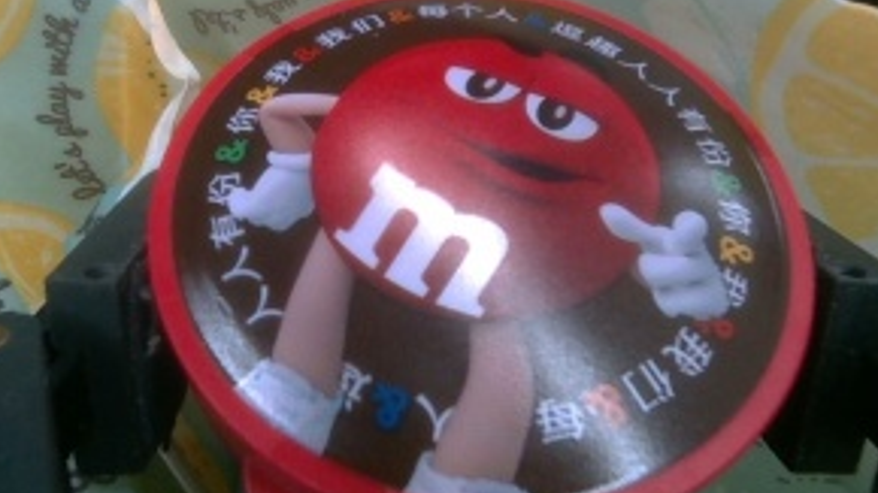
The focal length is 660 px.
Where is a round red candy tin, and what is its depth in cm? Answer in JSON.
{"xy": [482, 264], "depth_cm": 6.7}
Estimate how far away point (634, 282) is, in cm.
6.7
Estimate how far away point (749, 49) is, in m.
0.08
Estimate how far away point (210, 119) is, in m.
0.08
